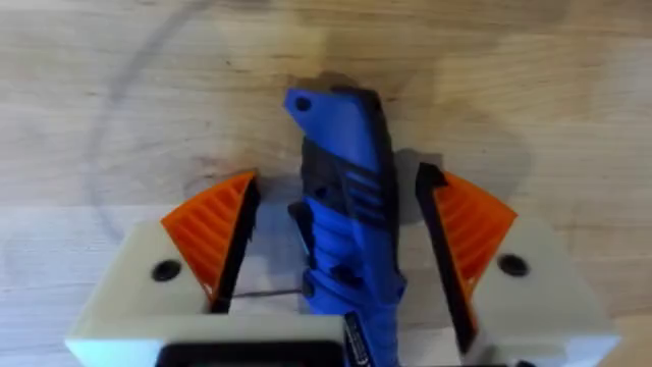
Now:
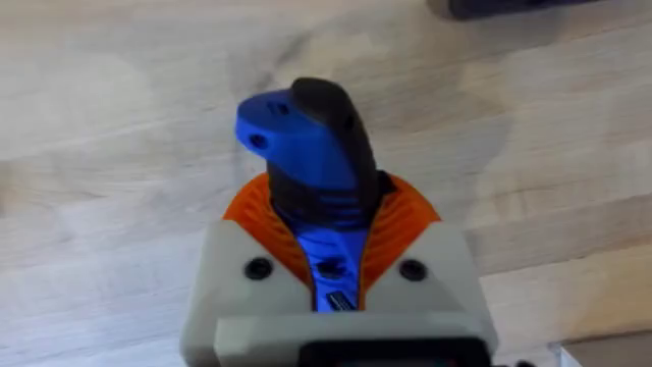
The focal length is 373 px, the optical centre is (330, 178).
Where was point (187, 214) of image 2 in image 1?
[82, 174]
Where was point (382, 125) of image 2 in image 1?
[422, 98]
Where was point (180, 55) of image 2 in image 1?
out of view
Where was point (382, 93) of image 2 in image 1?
[436, 48]
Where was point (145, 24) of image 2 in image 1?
out of view
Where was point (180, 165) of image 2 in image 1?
[80, 90]
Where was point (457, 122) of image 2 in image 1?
[525, 118]
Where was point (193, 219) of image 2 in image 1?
[90, 184]
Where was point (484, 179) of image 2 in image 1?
[534, 204]
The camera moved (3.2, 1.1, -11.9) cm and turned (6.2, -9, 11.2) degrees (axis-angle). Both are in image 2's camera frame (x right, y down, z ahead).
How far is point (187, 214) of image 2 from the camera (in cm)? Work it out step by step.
Same point in image 1: (82, 174)
Lens distortion: small
Without the rotation = (82, 174) rotated by (-6.2, 9, -11.2) degrees = (164, 252)
Parallax in y = 252 - 214 = 38 px
Pixels from centre = 252 - 178 = 74 px
Depth = (focal length × move down - pixels from centre × move ahead) / parallax = (373 × 1.1 - 74 × (-11.9)) / 38 = (410.3 - (-880.6)) / 38 = 1290.9 / 38 = 34.0 cm
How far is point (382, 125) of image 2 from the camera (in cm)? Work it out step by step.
Same point in image 1: (422, 98)
Lens distortion: small
Without the rotation = (422, 98) rotated by (-6.2, 9, -11.2) degrees = (470, 114)
Parallax in x = 470 - 382 = 88 px
Pixels from centre = 470 - 330 = 140 px
Depth = (focal length × move right - pixels from centre × move ahead) / parallax = (373 × 3.2 - 140 × (-11.9)) / 88 = (1193.6 - (-1666)) / 88 = 2859.6 / 88 = 32.5 cm
